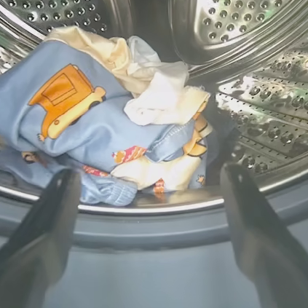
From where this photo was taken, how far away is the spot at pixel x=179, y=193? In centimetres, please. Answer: Roughly 24.1cm from the viewpoint.
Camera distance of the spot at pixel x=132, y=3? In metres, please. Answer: Maybe 0.356m.
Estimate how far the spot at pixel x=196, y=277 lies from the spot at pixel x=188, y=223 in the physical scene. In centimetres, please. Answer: Roughly 3.4cm in a straight line.
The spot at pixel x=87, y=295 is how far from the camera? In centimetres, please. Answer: Looks like 20.2cm.
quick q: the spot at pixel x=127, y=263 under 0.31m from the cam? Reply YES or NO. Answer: YES
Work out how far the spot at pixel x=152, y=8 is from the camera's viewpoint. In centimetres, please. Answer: Approximately 35.7cm.
